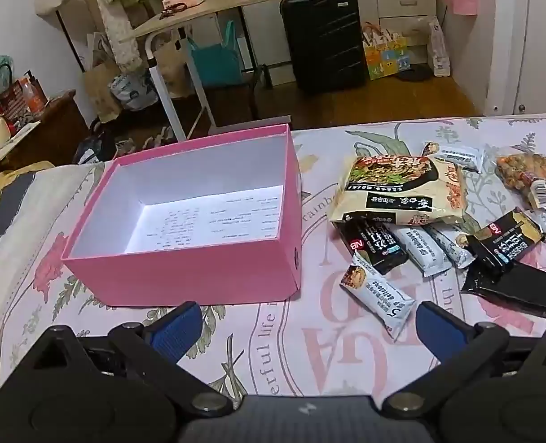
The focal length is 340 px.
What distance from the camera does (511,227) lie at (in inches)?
12.76

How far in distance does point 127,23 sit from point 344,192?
51.75 inches

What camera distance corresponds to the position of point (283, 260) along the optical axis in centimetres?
31.9

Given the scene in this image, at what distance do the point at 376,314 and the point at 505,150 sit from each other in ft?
1.21

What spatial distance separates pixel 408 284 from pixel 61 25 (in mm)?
2043

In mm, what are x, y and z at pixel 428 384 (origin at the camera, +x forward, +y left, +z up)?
(63, -34, -37)

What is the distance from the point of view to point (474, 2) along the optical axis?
97.7 cm

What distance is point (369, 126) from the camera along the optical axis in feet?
1.95

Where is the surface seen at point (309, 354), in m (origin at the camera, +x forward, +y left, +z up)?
(0.317, -0.035, -0.134)

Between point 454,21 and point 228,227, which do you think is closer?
point 228,227

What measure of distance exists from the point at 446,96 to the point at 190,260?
1548 mm

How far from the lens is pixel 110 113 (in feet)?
5.40

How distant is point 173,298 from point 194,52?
50.59 inches

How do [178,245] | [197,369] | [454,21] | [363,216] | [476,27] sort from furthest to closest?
1. [454,21]
2. [476,27]
3. [178,245]
4. [363,216]
5. [197,369]

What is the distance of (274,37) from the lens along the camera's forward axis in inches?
60.93

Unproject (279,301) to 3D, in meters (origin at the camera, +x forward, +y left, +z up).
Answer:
(0.378, -0.006, -0.092)

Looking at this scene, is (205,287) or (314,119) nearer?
(205,287)

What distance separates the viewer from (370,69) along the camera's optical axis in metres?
1.57

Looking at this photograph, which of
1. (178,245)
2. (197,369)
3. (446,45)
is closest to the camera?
(197,369)

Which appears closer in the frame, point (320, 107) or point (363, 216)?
point (363, 216)

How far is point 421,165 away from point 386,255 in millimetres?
131

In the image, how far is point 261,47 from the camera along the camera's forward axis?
1593 millimetres

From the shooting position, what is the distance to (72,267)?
0.36 metres
